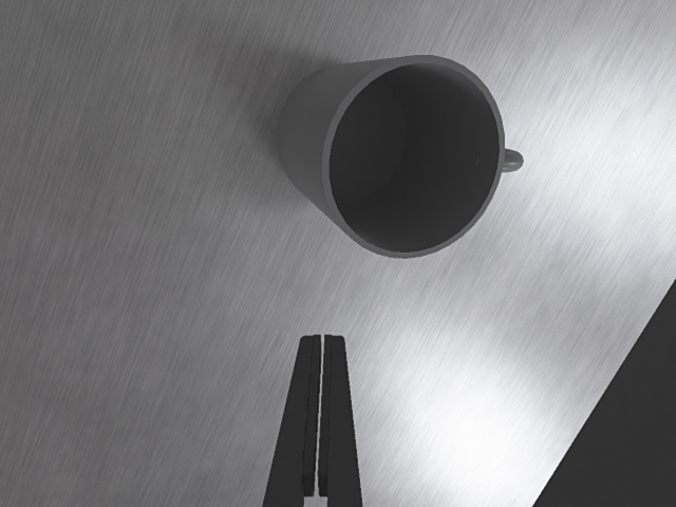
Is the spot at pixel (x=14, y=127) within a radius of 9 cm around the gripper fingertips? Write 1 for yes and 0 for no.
0

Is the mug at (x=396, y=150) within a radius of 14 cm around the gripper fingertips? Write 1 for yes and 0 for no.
0

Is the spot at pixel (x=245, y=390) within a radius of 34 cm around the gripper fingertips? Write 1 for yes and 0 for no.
1

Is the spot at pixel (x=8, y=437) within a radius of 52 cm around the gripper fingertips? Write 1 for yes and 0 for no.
1

